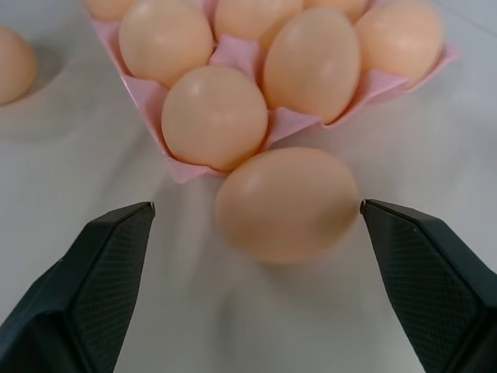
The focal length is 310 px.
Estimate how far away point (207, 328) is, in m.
0.102
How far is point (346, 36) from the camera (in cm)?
11.1
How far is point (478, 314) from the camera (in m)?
0.054
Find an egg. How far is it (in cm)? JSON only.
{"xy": [289, 203], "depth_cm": 9.2}
